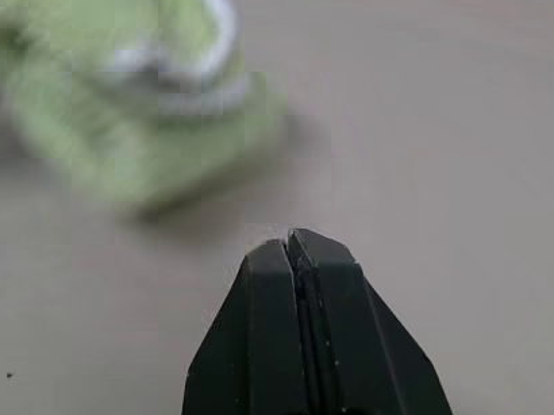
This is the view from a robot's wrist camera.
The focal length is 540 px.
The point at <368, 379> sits 6.2 centimeters from the camera.
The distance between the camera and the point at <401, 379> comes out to 6.3 centimeters.
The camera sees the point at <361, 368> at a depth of 6.2 centimeters.
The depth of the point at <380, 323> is 6.9 centimeters.
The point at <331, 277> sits 7.4 centimeters from the camera.
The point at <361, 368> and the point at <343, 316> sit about 0.8 centimeters from each other.
